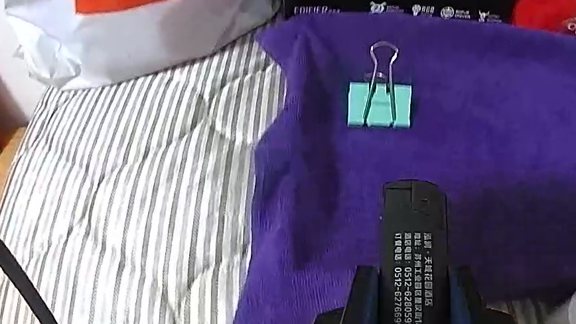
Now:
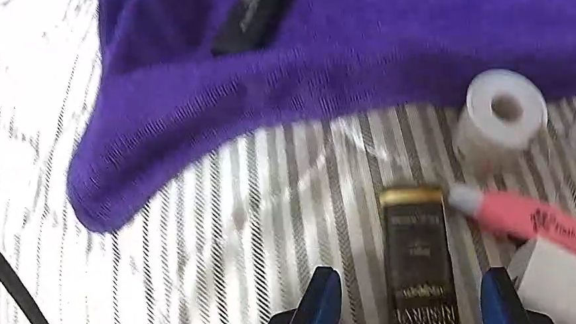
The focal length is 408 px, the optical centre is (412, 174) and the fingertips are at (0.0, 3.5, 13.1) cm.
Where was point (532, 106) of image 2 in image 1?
out of view
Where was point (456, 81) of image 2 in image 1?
[541, 270]
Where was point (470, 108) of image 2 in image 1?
[570, 318]
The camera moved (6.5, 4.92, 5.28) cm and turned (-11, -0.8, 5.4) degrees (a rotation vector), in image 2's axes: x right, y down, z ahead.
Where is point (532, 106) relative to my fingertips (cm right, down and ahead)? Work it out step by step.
In image 1: out of view, so can't triangulate
Depth ≈ 14.0 cm
Right of the camera ≈ 4.3 cm
Down from the camera ≈ -2.4 cm
Offset = (right, down, depth) − fingertips = (4.3, -2.4, 14.0) − (0.0, 3.5, 13.1) = (4.3, -5.9, 0.9) cm
Would closing now pinch that exact spot? no
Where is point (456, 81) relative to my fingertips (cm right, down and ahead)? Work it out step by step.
In image 1: (541, 270)
Lens distortion: too large to triangulate
Depth ≈ 15.2 cm
Right of the camera = (x − centre x) × depth ÷ focal length = (456 − 412) × 15.2 ÷ 408 = 1.6 cm
Down from the camera = (y − centre y) × depth ÷ focal length = (81 − 174) × 15.2 ÷ 408 = -3.5 cm
Offset = (right, down, depth) − fingertips = (1.6, -3.5, 15.2) − (0.0, 3.5, 13.1) = (1.6, -7.0, 2.1) cm
Would closing now pinch that exact spot? no
